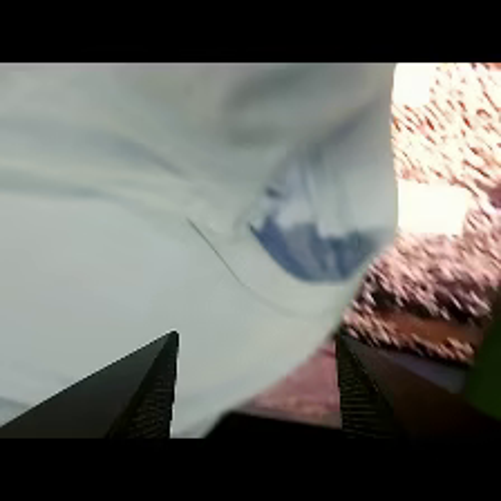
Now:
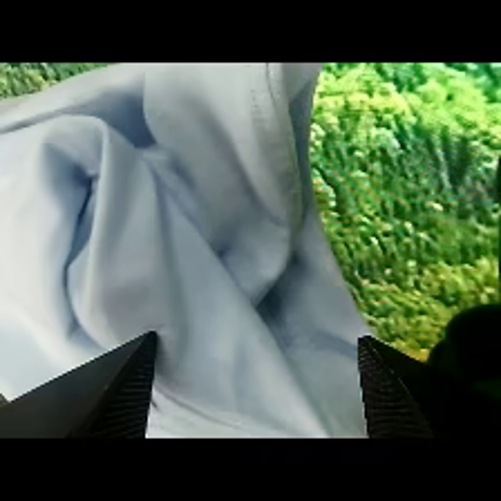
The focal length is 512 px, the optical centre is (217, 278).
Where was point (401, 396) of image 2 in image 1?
on the gripper
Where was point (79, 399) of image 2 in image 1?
on the gripper
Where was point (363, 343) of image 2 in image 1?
on the gripper
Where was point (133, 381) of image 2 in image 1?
on the gripper
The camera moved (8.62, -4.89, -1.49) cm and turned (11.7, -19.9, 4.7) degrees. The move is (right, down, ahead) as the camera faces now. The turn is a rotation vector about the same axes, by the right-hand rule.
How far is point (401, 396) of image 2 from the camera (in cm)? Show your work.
In image 1: it moves with the camera, so can't triangulate
Depth by eye ≈ 13.0 cm
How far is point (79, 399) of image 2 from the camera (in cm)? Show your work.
In image 1: it moves with the camera, so can't triangulate
Depth by eye ≈ 11.4 cm
